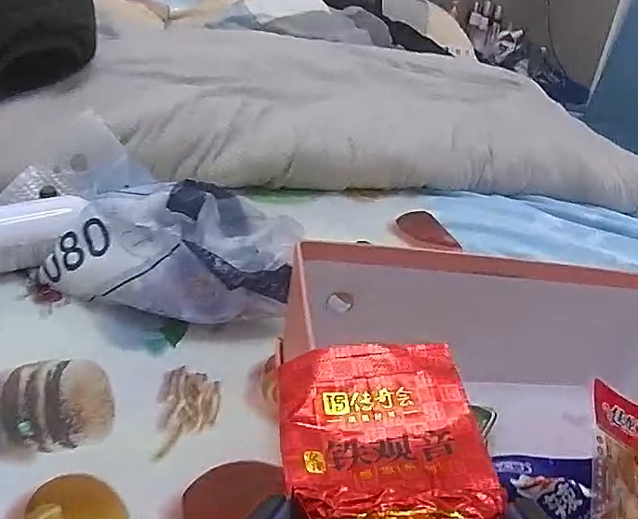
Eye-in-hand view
Which is closer to the camera if you compare the grey duvet at (311,113) and the shiny red foil tea packet at (394,485)? The shiny red foil tea packet
Which is closer to the camera if you compare the surface at (598,487) and the crumpled plastic bag at (190,252)? The surface at (598,487)
Which is closer to the camera if you compare the surface at (285,134) and the salmon-pink box at (497,271)? The salmon-pink box at (497,271)
Which is closer to the camera if you compare the surface at (257,332) and the surface at (102,432)? The surface at (102,432)
Which is closer to the camera if you compare the surface at (84,194) and the surface at (259,101)? The surface at (84,194)
What's the camera depth reading for the surface at (318,113) in cm? 84.5 centimeters
